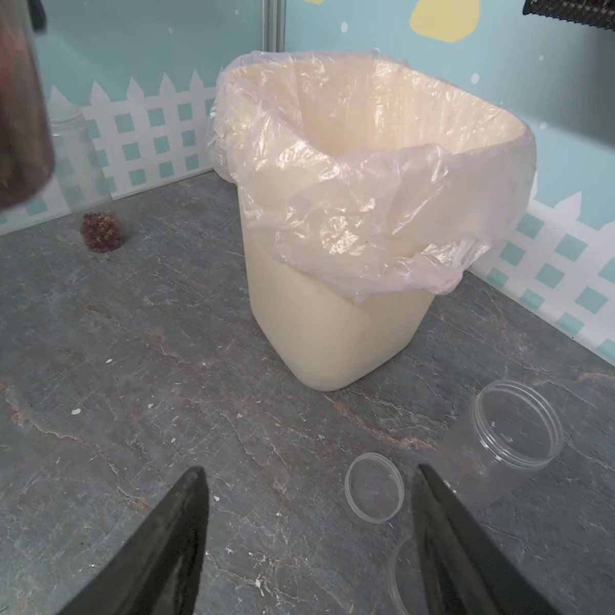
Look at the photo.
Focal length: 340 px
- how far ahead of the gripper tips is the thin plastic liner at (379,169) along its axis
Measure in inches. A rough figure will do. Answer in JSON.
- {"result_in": 5}
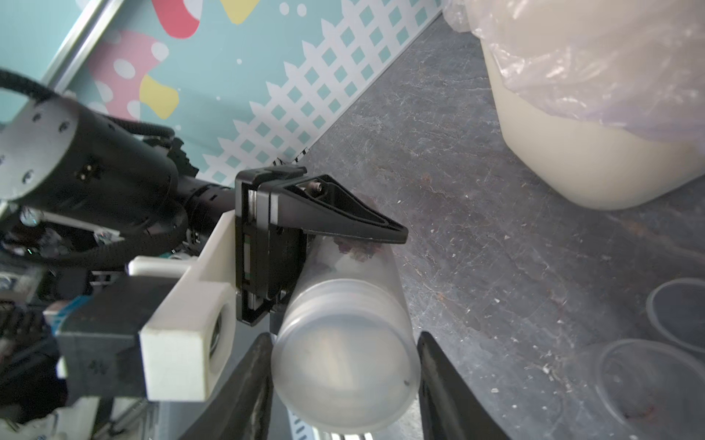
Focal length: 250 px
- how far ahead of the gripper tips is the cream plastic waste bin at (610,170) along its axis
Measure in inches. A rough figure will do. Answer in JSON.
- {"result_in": 6}
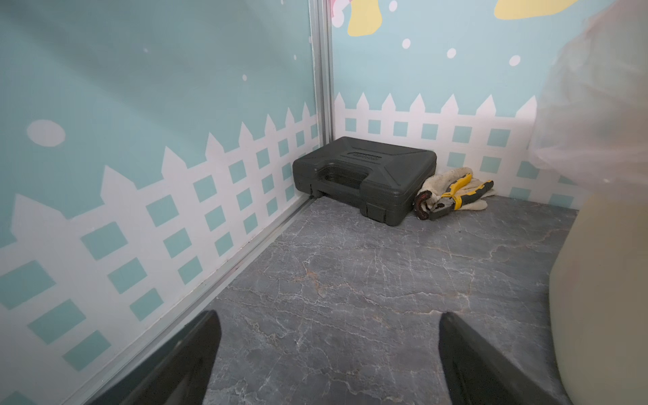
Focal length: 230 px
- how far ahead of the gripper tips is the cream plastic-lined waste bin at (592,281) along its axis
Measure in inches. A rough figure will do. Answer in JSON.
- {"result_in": 2}
